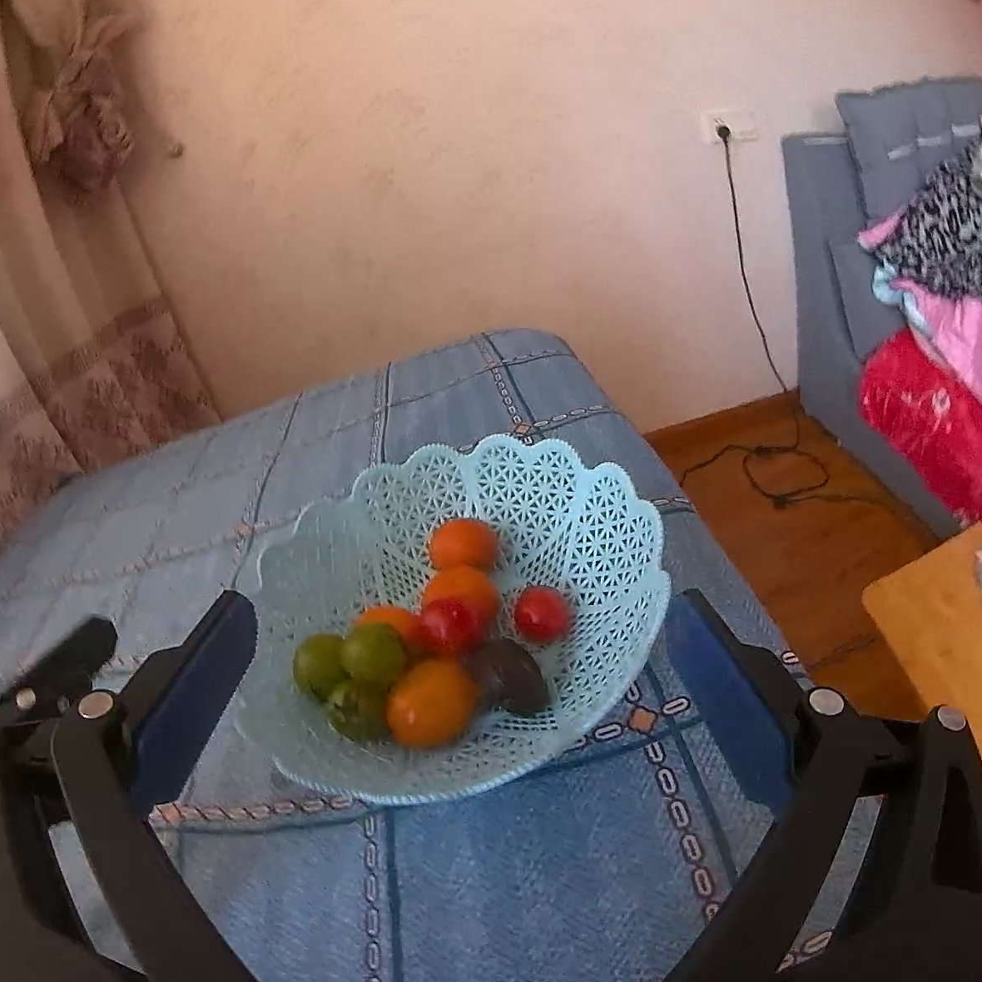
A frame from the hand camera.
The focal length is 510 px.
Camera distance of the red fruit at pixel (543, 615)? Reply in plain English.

It's roughly 9.1 inches from the lens.

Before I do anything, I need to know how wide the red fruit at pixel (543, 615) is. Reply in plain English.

Around 1.1 inches, I'd say.

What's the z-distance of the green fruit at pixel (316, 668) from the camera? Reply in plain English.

Somewhere near 8.5 inches.

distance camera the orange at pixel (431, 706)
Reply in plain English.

Close to 7.6 inches.

